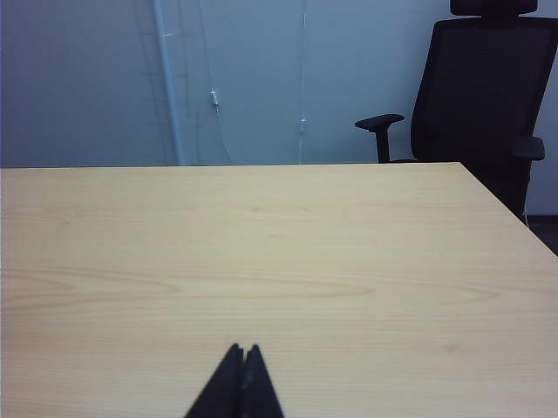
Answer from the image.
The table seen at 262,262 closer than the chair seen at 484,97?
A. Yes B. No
A
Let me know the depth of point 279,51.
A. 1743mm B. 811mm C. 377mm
A
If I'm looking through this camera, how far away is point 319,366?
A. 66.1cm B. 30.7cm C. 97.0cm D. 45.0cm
B
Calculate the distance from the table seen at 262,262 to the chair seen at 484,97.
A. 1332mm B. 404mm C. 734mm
A
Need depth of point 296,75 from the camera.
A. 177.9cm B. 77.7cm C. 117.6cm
A
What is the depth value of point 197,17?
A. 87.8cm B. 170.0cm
B
